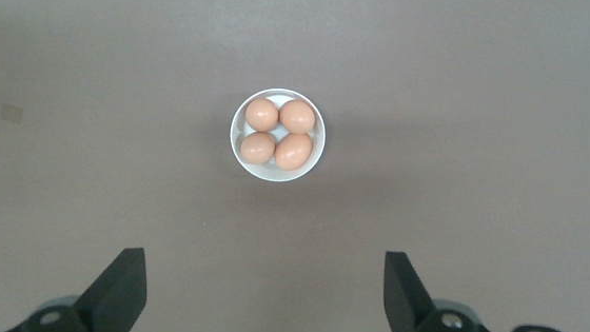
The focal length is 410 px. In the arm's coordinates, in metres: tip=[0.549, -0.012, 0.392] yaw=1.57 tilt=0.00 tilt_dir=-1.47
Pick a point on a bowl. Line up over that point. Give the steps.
Bowl: at (277, 135)
Spot straight below the gripper: (285, 128)
Offset right in the picture ~ -0.011 m
Offset up in the picture ~ -0.013 m
Picture right, in the arm's axes = (cos(yaw), sin(yaw)) = (cos(1.57), sin(1.57)) = (0.001, 1.000)
Picture up, in the arm's axes = (-sin(yaw), cos(yaw)) = (-1.000, 0.001)
Move = offset right * picture right + offset up * picture up = -0.011 * (0.001, 1.000) + (-0.013) * (-1.000, 0.001) = (0.013, -0.011) m
Goal = tip + move = (0.549, -0.012) + (0.013, -0.011) = (0.562, -0.023) m
Distance to move = sqrt(0.013**2 + (-0.011)**2) = 0.017 m
Lined up already (within 0.02 m)? 0.017 < 0.02, so yes
